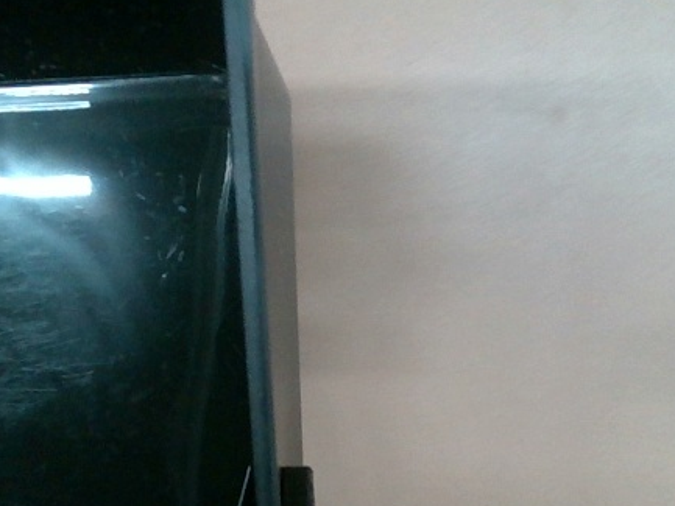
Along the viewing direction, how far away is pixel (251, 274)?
10.2 centimeters
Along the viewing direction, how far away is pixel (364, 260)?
30.9 centimeters
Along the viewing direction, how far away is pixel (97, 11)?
13.7 centimeters
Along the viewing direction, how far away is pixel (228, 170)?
17.5 centimeters
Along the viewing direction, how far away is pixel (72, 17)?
14.2 centimeters
